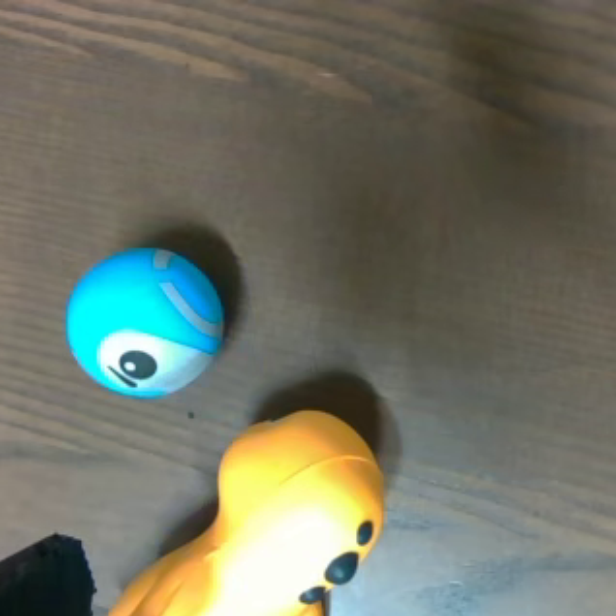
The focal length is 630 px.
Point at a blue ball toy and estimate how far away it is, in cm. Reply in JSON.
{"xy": [146, 318], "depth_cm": 22.6}
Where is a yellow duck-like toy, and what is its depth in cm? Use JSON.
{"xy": [219, 607], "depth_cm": 21.2}
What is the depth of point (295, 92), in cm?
28.8
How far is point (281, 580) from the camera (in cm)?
21.4
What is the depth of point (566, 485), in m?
0.28
